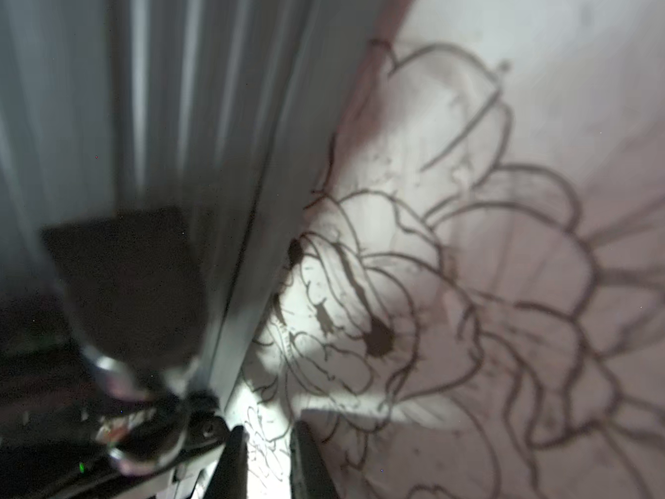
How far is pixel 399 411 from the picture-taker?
0.068 meters

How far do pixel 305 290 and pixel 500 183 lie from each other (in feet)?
0.162

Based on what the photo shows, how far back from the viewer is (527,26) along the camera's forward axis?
4.5 cm

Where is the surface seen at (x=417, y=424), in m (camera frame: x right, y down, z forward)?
(0.015, 0.030, 0.066)

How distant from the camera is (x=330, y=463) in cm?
8.9

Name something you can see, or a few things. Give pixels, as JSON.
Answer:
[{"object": "latch", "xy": [133, 375]}]

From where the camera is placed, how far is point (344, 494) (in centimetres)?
8.6

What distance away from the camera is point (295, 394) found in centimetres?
9.7

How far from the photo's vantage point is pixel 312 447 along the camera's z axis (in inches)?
3.26

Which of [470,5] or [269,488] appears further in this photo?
[269,488]

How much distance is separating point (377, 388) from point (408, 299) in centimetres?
2.1

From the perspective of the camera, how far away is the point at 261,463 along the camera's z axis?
0.123m

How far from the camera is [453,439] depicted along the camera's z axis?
0.199 feet

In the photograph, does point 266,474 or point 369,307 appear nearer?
point 369,307

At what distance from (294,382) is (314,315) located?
0.025 metres

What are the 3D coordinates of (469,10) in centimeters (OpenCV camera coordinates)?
(1.7, -2.9, 4.9)

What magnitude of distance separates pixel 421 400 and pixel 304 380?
37mm

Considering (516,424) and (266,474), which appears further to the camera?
(266,474)
